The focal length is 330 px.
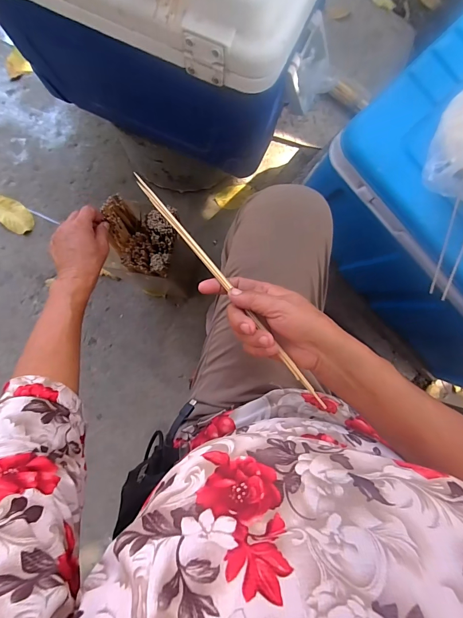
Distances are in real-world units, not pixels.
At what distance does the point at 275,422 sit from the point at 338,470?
9.9cm

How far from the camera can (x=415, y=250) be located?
0.471 meters

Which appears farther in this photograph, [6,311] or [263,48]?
[6,311]

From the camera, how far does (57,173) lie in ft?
2.927

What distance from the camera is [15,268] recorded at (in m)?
0.879

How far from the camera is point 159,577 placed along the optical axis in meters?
0.171

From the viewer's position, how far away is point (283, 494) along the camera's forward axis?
9.01 inches

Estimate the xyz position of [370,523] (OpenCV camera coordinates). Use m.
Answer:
(0.089, 0.137, 0.211)

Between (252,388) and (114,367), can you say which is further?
(114,367)

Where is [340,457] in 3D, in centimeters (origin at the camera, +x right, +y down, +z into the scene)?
(8.5, 11.6, 25.8)

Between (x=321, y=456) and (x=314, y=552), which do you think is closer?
(x=314, y=552)

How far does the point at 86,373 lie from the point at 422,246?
797mm

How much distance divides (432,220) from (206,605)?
469mm

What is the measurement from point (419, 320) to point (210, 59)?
1.962 feet

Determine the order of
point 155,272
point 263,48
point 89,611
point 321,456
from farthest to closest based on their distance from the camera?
point 155,272, point 263,48, point 321,456, point 89,611

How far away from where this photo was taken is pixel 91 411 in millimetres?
826

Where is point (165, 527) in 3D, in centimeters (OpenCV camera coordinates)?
(-4.2, 14.1, 21.3)

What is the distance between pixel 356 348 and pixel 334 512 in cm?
14.3

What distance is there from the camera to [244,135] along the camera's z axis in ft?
1.814

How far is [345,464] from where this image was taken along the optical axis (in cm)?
25.2

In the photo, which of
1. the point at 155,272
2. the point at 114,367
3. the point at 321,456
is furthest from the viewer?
the point at 114,367

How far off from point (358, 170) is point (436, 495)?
1.225 feet

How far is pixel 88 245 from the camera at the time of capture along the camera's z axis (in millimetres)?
465
